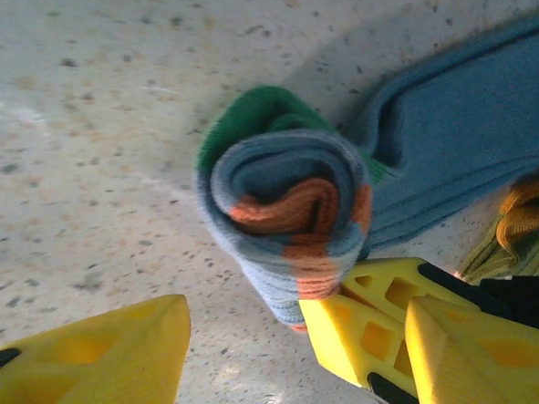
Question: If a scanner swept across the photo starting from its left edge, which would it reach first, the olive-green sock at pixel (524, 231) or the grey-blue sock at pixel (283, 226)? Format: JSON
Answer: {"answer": "the grey-blue sock"}

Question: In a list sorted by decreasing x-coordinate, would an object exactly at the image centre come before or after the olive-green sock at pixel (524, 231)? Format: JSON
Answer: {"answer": "after"}

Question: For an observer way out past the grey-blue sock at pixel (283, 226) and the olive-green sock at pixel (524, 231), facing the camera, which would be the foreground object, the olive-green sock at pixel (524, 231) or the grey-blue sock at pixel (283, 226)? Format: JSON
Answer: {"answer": "the olive-green sock"}

